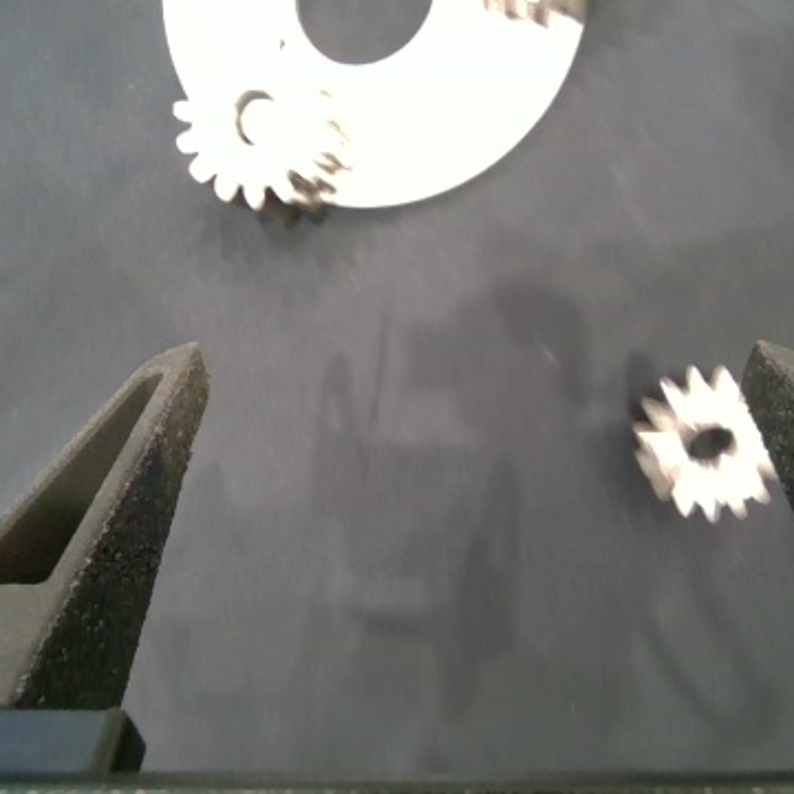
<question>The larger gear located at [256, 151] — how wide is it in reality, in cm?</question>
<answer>3.9 cm</answer>
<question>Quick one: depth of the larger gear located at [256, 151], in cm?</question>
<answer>23.8 cm</answer>
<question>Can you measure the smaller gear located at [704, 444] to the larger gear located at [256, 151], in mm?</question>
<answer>170 mm</answer>
